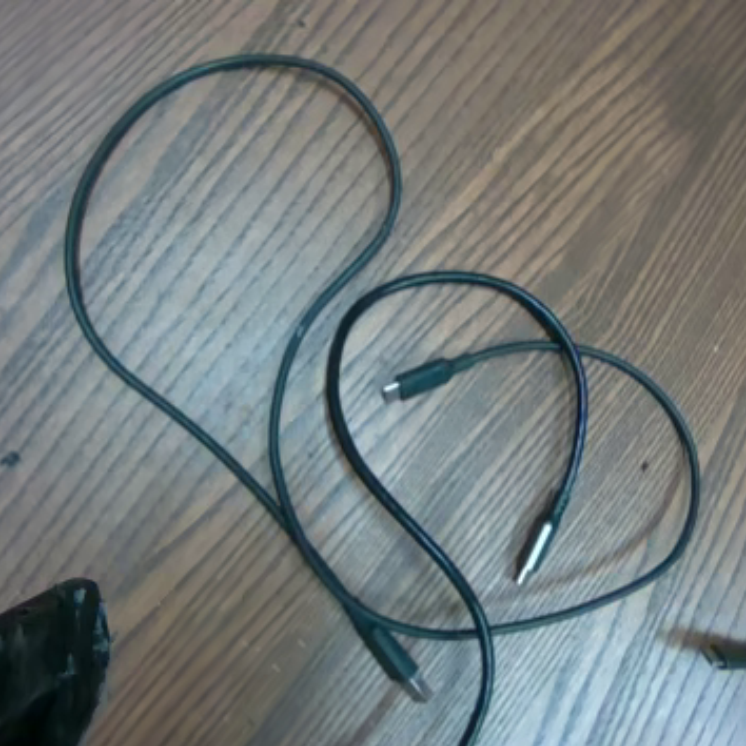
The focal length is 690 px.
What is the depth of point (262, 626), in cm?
26.6
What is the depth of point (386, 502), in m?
0.281
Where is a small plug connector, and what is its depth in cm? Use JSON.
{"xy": [418, 380], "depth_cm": 28.5}
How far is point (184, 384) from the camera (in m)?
0.269
